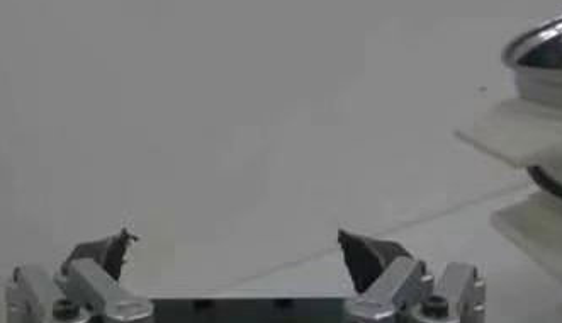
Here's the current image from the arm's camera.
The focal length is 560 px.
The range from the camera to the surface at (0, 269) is 640 mm.
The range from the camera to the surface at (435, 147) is 682 mm.
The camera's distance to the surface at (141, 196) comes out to 642 mm.
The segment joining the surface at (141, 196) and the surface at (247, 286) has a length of 162 mm.
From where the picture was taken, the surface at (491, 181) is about 703 mm away.
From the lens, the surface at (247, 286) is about 667 mm away.
